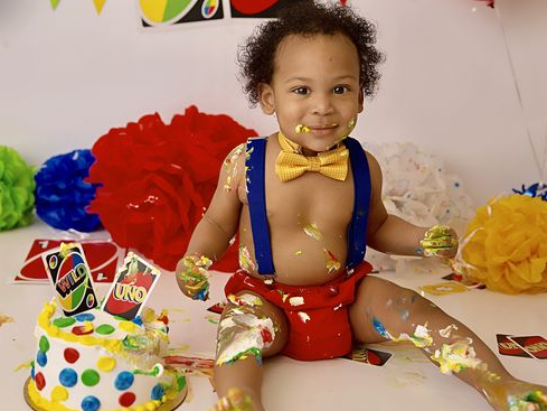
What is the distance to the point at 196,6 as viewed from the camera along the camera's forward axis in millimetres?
2325

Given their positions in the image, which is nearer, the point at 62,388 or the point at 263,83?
the point at 62,388

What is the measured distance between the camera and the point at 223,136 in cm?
210

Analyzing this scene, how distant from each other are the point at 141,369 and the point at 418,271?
0.90 metres

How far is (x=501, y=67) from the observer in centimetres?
228

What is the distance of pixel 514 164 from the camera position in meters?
2.32

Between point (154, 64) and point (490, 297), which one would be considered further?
point (154, 64)

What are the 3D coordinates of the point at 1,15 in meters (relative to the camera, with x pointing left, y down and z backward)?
(0.74, -0.52, -2.35)

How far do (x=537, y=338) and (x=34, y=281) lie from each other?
1.05m

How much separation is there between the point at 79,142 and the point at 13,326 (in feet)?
2.93

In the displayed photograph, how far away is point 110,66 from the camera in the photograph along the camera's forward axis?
7.79ft

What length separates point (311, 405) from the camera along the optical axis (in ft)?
4.51

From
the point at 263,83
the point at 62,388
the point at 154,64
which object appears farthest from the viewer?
the point at 154,64

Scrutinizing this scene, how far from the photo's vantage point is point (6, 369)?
1.46 m

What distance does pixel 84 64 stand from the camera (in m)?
2.38

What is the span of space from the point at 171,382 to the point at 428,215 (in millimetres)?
879

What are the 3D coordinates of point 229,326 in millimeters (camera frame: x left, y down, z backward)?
(73, 201, -1454)

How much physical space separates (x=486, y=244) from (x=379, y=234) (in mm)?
389

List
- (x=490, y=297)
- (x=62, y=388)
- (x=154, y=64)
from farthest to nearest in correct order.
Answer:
(x=154, y=64) > (x=490, y=297) > (x=62, y=388)

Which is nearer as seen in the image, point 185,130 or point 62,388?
point 62,388

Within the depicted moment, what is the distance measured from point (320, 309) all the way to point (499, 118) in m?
1.02

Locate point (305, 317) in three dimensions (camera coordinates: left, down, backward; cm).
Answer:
(-6, 20, -153)

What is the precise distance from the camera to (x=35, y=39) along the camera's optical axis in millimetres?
2363
